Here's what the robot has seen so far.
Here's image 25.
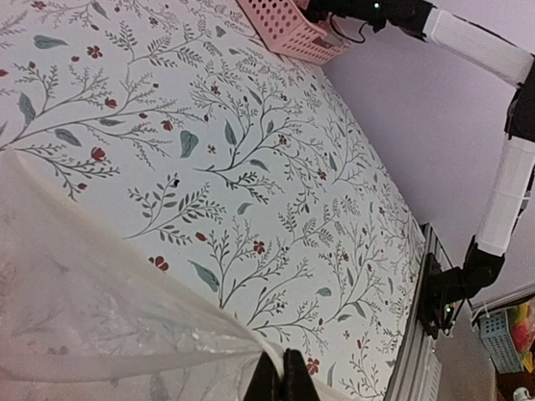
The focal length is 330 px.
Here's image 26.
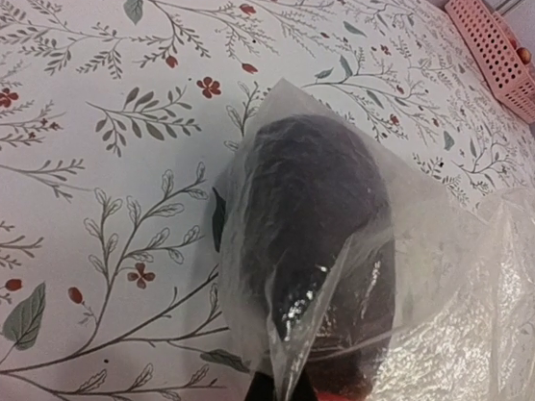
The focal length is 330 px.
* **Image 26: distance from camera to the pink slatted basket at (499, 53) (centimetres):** 45.4
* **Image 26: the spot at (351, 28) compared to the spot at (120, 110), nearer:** spot at (120, 110)
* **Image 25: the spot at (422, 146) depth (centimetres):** 64.6
